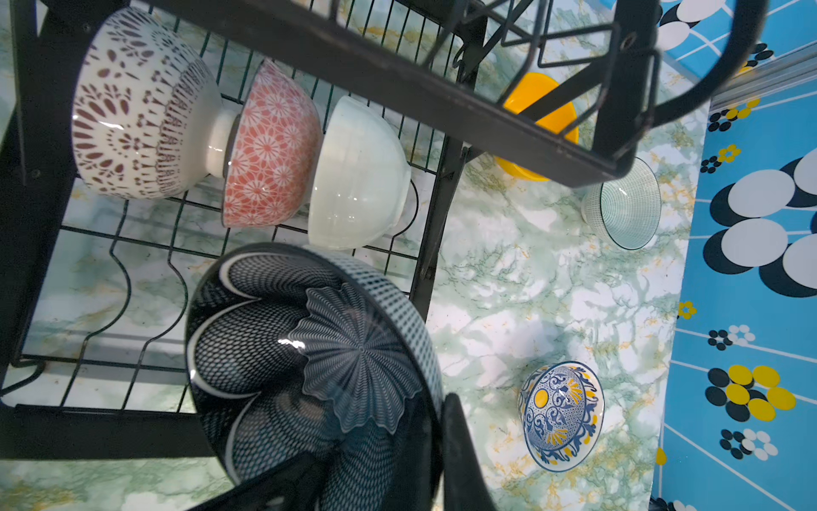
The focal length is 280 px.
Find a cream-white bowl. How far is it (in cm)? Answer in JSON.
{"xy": [358, 176], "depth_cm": 19.6}
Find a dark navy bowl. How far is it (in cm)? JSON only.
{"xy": [309, 354], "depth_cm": 15.1}
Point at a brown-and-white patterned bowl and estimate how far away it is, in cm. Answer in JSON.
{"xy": [141, 111], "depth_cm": 16.1}
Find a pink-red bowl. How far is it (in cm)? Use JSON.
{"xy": [270, 146], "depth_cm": 17.8}
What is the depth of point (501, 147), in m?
0.094
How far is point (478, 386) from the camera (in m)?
0.366
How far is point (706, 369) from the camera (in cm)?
48.0
